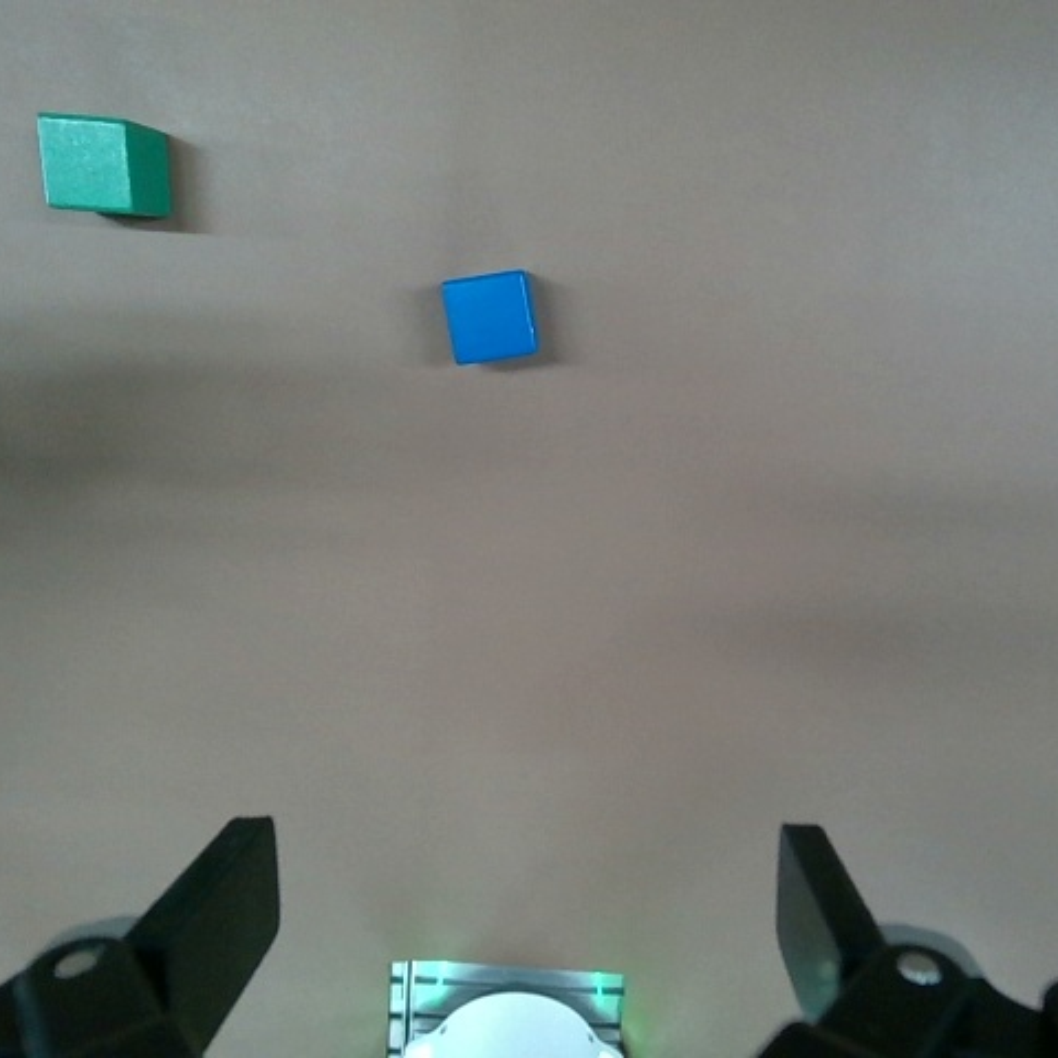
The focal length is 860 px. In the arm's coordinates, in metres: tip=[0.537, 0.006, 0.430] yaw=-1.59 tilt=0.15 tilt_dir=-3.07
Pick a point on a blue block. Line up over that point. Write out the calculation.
Blue block: at (492, 329)
Going straight down, the gripper lands at: (561, 450)
Error right in the image ≈ -0.039 m
Error up in the image ≈ 0.083 m
Image right, in the arm's axes = (cos(yaw), sin(yaw)) = (cos(-1.59), sin(-1.59)) = (-0.019, -1.000)
Image up, in the arm's axes = (-sin(yaw), cos(yaw)) = (1.000, -0.019)
Move = error right × image right + error up × image up = -0.039 × (-0.019, -1.000) + 0.083 × (1.000, -0.019) = (0.084, 0.037) m
Target = tip + move = (0.537, 0.006) + (0.084, 0.037) = (0.621, 0.043) m
Distance to move = √(0.084² + 0.037²) = 0.092 m
Lined up before moving (within 0.02 m)? 0.092 ≥ 0.02, so no
